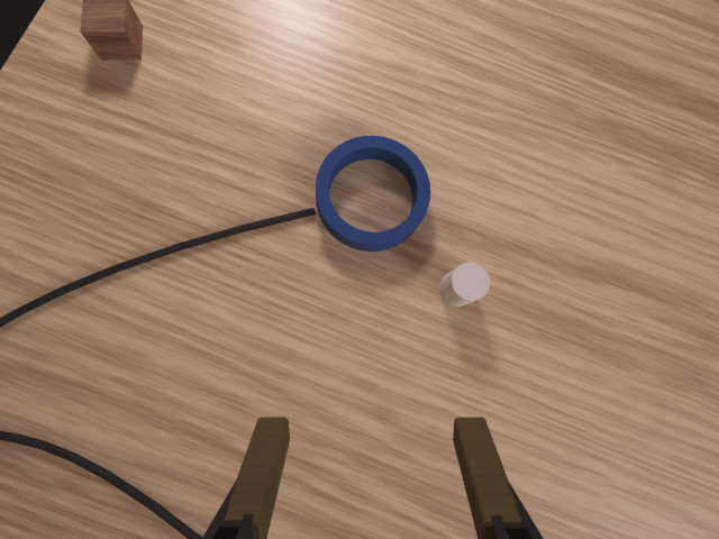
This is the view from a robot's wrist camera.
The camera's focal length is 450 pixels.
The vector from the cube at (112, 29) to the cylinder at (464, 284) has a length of 36.4 cm.
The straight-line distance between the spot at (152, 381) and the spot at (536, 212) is 36.4 cm.
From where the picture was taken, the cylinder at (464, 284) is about 35.2 cm away.
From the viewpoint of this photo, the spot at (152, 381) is 36.0 cm away.
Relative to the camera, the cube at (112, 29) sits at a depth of 37.8 cm.
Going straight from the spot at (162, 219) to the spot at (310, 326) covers 15.8 cm.
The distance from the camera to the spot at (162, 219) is 38.6 cm.
